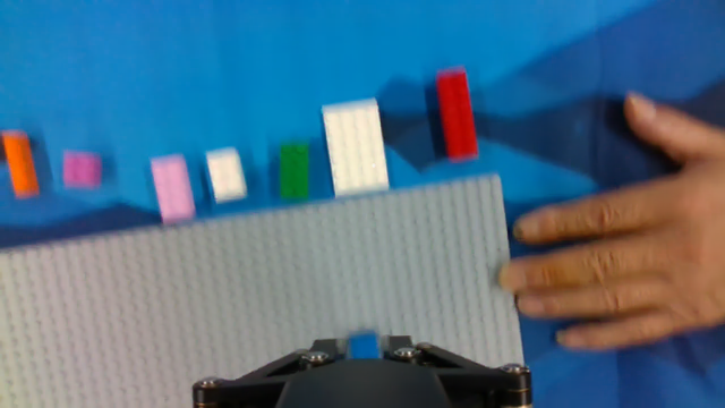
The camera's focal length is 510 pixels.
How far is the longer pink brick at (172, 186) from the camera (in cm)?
28.2
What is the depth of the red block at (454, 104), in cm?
28.8
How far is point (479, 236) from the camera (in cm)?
30.7
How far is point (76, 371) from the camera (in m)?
0.304
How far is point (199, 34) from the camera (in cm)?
29.2
